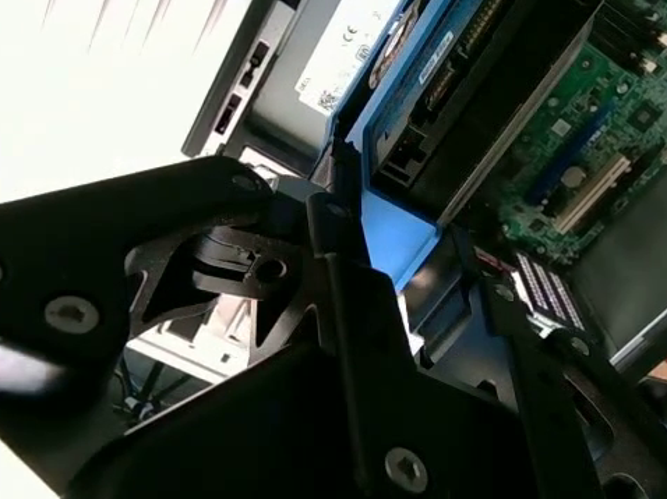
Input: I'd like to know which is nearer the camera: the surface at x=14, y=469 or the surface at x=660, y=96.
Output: The surface at x=14, y=469.
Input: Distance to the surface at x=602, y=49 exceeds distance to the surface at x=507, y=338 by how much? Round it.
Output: About 0.32 meters.
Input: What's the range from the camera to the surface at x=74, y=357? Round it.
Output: About 0.07 meters.
